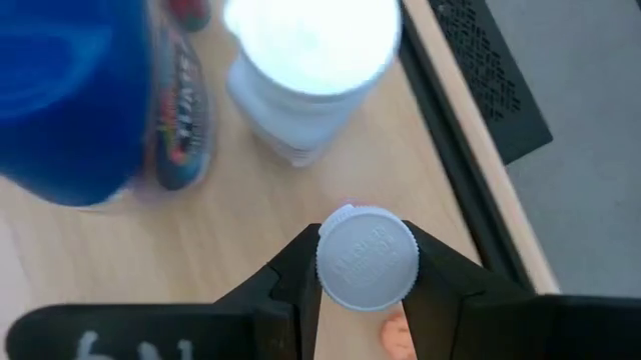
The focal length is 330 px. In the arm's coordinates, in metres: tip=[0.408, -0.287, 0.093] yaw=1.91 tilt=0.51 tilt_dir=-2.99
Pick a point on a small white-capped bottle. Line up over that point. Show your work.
Small white-capped bottle: at (366, 256)
Going straight down, the gripper lands at: (354, 236)
Offset right in the image: about -0.003 m
Offset up in the image: about -0.004 m
Image right, in the arm's axes = (cos(yaw), sin(yaw)) = (cos(1.91), sin(1.91)) = (-0.333, 0.943)
Image up, in the arm's axes = (-sin(yaw), cos(yaw)) = (-0.943, -0.333)
Move = offset right * image right + offset up * image up = -0.003 * (-0.333, 0.943) + (-0.004) * (-0.943, -0.333) = (0.005, -0.001) m
New position = tip + move = (0.408, -0.287) + (0.005, -0.001) = (0.413, -0.288) m
Distance to move = sqrt(0.005^2 + (-0.001)^2) = 0.005 m
Lined up already (within 0.02 m)? 0.005 < 0.02, so yes
